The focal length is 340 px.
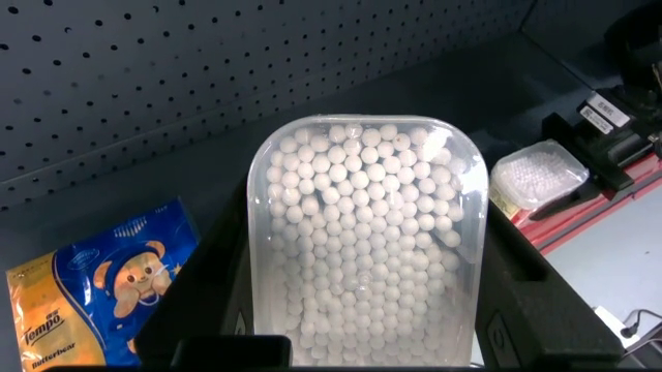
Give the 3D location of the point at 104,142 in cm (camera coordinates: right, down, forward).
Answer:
(-26.9, -6.1, 40.3)

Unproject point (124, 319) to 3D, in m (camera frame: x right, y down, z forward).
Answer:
(-0.177, 0.110, 0.291)

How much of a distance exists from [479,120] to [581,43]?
0.306 m

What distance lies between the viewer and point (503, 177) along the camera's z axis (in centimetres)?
35.4

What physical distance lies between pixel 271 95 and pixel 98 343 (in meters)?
0.337

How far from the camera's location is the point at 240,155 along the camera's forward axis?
45.4cm

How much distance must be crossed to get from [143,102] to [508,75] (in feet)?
1.795

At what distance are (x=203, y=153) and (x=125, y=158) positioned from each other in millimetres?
96

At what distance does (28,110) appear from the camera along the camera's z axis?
338 millimetres

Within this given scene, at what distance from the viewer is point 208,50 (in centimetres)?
37.3

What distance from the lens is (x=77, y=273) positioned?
1.031ft

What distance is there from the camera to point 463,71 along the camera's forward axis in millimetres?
554

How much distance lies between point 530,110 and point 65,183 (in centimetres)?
65.8

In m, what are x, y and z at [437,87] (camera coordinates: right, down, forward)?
(0.173, -0.168, 0.534)

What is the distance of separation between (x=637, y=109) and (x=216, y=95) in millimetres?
462

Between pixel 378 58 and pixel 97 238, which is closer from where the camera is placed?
pixel 97 238

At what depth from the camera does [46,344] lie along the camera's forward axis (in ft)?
0.923

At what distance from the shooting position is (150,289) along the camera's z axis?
30.4cm

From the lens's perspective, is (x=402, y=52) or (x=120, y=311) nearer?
(x=120, y=311)

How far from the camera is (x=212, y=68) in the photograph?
39.3cm

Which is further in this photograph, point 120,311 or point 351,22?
point 351,22
